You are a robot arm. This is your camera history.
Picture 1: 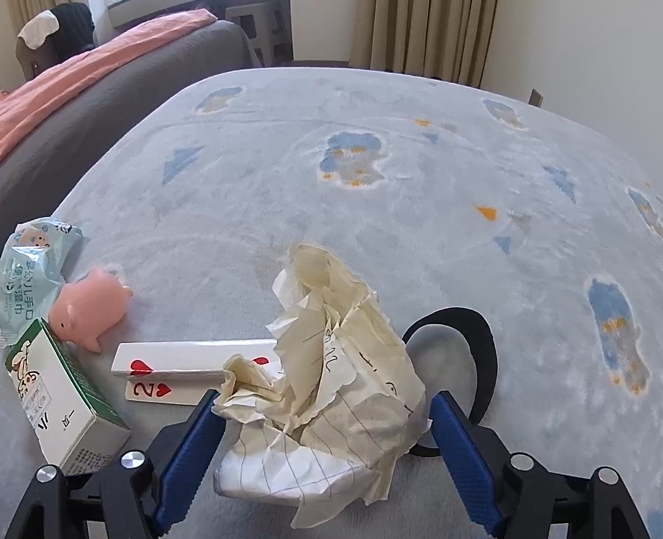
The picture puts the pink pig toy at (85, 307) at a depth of 0.13 meters.
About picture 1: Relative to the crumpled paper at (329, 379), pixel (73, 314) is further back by 0.03 meters.
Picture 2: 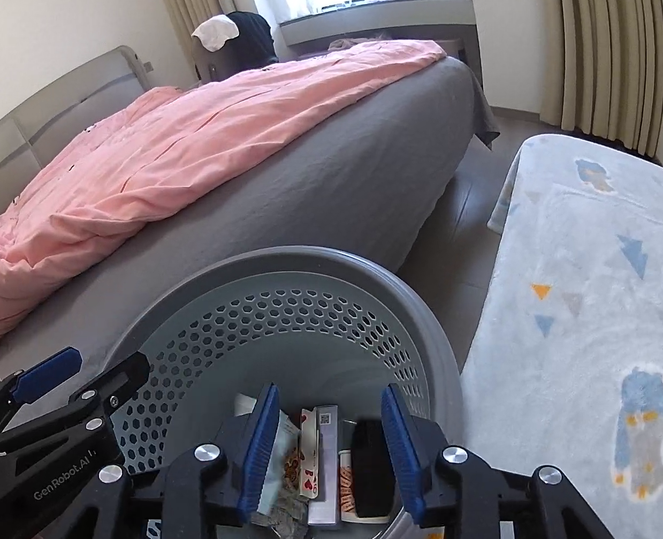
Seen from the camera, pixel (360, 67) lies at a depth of 0.58 meters.
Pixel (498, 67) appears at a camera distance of 1.42 meters.
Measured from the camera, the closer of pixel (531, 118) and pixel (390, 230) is pixel (390, 230).
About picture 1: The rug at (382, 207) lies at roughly 0.21 meters from the camera.
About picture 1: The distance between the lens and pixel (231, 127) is 0.29 meters.
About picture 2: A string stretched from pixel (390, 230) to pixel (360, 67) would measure 0.36 meters.
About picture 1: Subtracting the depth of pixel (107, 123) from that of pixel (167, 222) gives -0.27 meters.
